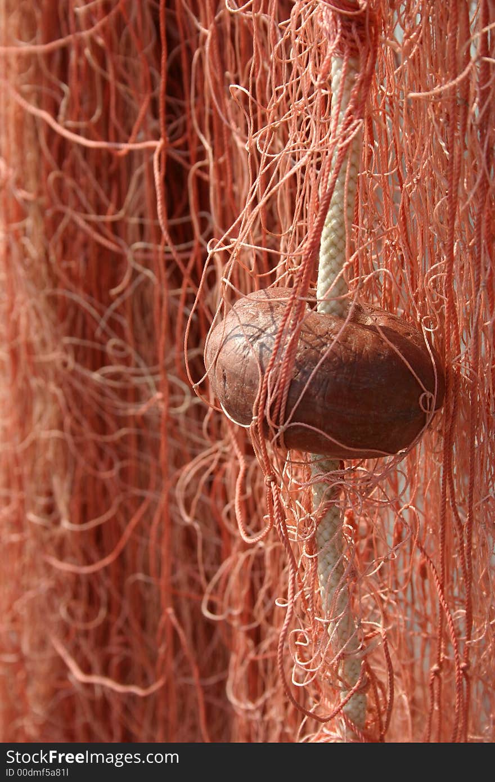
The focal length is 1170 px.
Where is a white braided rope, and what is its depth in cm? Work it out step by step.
Pixel: (336, 306)
Endpoints: (336, 57), (359, 723)
Span in pixels = √((359 − 336)² + (723 − 57)²) = 666 px
Physical span ≈ 30.0 cm
Distance from the camera = focal length × physical span ÷ span in pixels = 1170 × 30.0 ÷ 666 = 52.7 cm
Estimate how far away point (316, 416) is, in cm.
49.8
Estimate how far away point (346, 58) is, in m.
0.500
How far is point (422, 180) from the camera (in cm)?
55.4
